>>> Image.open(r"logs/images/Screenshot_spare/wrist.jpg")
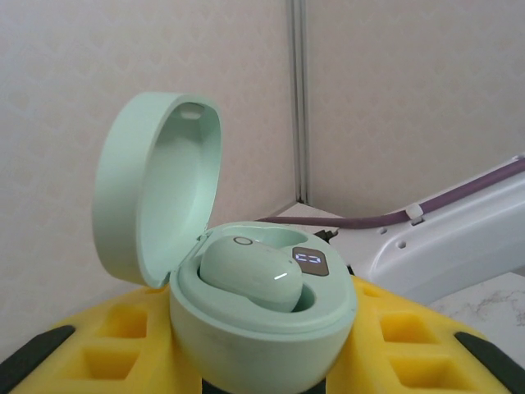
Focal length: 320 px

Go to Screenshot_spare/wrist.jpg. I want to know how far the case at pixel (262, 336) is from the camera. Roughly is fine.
0.05 m
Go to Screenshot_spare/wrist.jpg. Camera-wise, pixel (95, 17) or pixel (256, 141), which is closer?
Pixel (95, 17)
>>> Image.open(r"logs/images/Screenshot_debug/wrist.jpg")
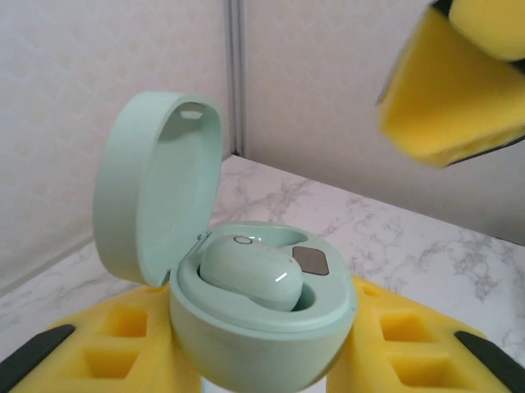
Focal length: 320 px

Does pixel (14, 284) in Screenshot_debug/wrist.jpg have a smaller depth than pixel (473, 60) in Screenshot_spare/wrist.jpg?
Yes
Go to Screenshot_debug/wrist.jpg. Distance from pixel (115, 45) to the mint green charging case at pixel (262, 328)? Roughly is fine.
0.60 m
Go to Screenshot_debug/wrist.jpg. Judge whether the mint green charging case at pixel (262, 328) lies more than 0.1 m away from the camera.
No
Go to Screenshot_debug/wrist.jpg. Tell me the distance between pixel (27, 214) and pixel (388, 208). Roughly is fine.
0.66 m
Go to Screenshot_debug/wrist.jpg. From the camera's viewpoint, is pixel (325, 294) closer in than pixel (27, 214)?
Yes
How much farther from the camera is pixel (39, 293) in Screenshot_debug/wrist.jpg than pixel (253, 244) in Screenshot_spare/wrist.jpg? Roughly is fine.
0.41 m
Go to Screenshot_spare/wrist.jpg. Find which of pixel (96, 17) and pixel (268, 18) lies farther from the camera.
Pixel (268, 18)
